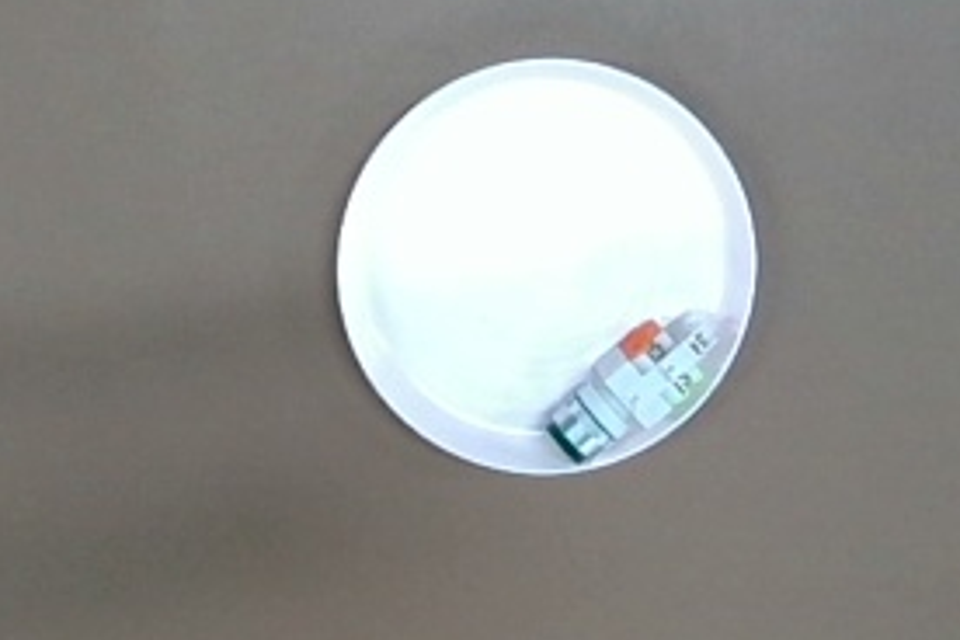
**Width of the white plate at <547, 210> please.
(A) 0.111 m
(B) 0.040 m
(C) 0.067 m
(D) 0.186 m**
(D)

**depth of the white plate at <547, 210>
(A) 0.391 m
(B) 0.601 m**
(B)

